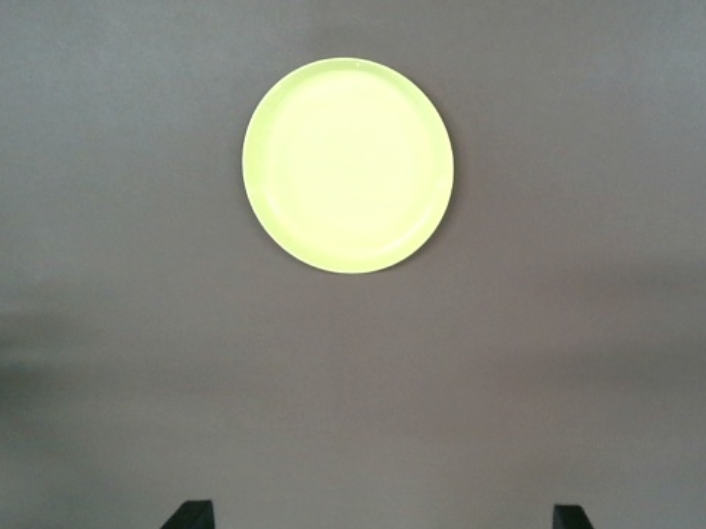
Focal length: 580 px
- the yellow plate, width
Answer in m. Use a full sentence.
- The yellow plate is approximately 0.186 m in width.
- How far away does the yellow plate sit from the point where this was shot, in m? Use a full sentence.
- The distance between the lens and the yellow plate is 0.509 m.
